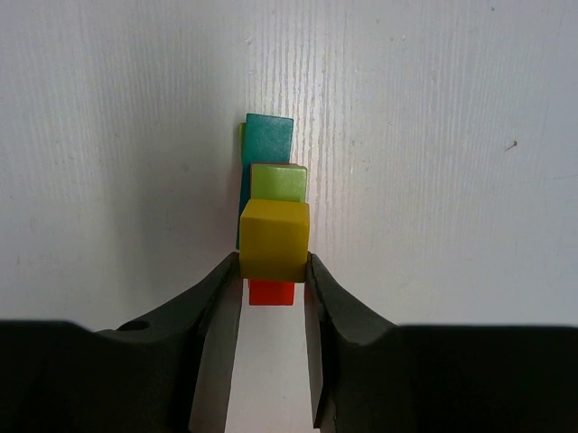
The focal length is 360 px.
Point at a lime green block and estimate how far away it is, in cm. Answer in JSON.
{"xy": [282, 182], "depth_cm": 15.6}
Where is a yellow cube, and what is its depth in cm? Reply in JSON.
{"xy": [274, 245], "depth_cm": 13.1}
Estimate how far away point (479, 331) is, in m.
0.034
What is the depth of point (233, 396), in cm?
26.4
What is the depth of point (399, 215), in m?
0.245
